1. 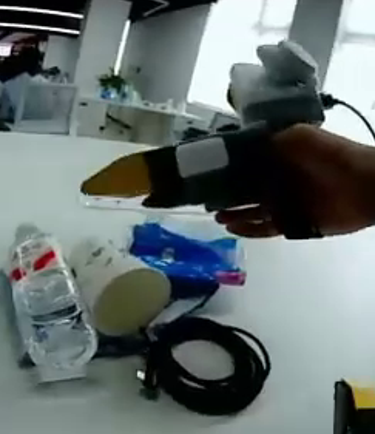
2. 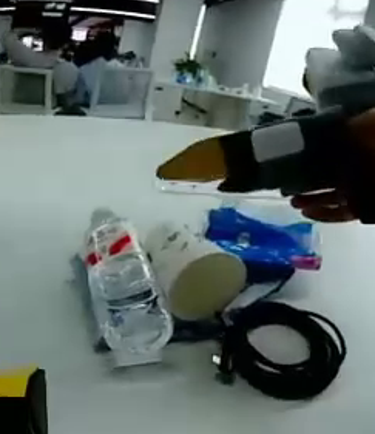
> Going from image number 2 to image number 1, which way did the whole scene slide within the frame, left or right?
Left.
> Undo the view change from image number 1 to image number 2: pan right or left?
Right.
